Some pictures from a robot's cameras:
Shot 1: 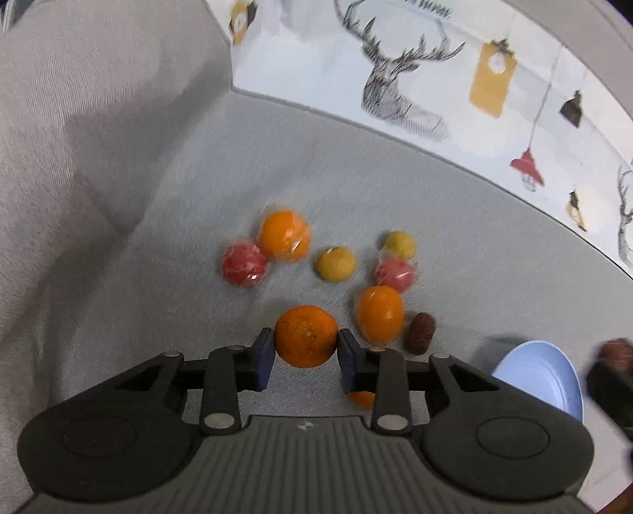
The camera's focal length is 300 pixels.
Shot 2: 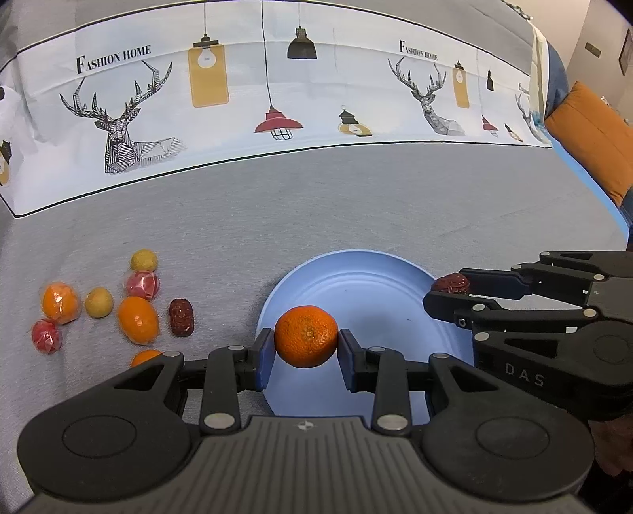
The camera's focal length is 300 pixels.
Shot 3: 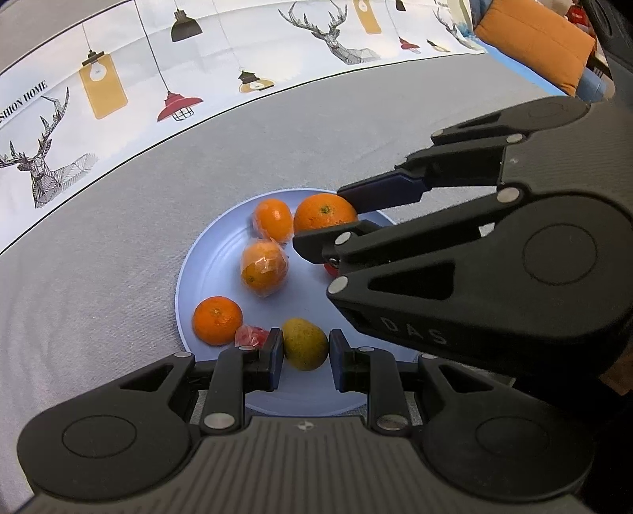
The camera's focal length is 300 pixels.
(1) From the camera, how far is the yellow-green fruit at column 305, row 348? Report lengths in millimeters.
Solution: 142 millimetres
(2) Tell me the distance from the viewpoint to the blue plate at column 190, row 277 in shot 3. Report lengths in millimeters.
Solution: 228 millimetres
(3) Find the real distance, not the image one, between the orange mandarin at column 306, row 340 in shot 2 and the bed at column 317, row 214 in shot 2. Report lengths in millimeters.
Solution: 224 millimetres
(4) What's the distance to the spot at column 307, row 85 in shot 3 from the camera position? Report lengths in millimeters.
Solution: 443 millimetres
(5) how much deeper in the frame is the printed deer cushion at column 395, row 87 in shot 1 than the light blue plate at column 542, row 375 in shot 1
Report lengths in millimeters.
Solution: 111 millimetres
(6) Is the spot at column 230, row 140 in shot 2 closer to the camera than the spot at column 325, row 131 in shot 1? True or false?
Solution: false
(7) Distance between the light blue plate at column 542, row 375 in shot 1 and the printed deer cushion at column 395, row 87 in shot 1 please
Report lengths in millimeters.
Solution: 392 millimetres
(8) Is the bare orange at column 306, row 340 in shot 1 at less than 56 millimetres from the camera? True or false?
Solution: false
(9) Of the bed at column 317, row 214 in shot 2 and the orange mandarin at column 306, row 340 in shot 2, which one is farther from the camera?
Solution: the bed
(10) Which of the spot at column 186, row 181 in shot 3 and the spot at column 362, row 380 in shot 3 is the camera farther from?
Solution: the spot at column 186, row 181 in shot 3
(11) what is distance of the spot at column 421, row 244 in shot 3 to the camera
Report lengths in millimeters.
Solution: 84 millimetres
